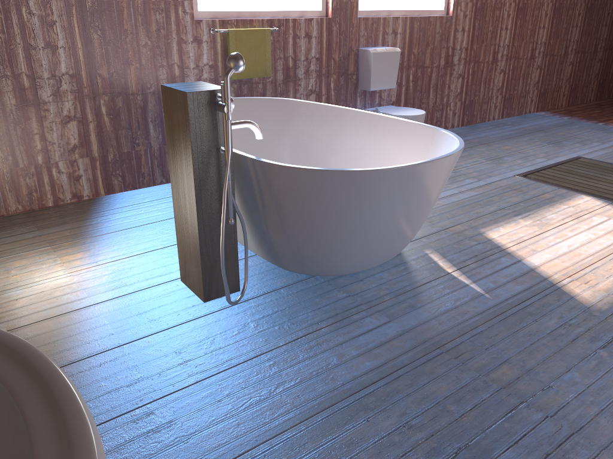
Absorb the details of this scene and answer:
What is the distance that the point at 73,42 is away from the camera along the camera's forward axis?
11.1ft

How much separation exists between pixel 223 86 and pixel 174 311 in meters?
1.01

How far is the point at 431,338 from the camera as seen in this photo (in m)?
2.19

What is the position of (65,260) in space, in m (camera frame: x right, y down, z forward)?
(-1.29, 0.17, 2.85)

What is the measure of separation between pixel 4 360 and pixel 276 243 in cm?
201

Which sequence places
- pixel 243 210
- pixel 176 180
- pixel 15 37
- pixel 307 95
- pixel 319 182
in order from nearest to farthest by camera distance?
pixel 319 182 < pixel 176 180 < pixel 243 210 < pixel 15 37 < pixel 307 95

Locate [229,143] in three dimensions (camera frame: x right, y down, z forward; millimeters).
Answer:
(-314, -350, 2165)

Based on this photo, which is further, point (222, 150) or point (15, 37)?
point (15, 37)

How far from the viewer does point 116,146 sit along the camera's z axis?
12.3ft

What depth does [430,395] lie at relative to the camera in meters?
1.87

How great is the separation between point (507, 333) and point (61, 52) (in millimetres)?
3079

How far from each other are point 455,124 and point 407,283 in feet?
12.3

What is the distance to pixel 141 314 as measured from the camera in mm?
2362

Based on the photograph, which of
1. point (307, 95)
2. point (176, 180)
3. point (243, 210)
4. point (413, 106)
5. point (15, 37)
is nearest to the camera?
point (176, 180)

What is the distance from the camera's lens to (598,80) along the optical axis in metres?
7.48

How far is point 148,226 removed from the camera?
328 centimetres

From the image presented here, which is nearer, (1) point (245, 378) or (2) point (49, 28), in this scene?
(1) point (245, 378)

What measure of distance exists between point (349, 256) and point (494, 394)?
897mm

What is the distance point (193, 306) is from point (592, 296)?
188 centimetres

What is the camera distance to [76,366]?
202 cm

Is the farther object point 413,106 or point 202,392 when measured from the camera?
point 413,106

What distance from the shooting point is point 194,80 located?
3.95 m

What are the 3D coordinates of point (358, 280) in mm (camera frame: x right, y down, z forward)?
(259, 253, 2659)
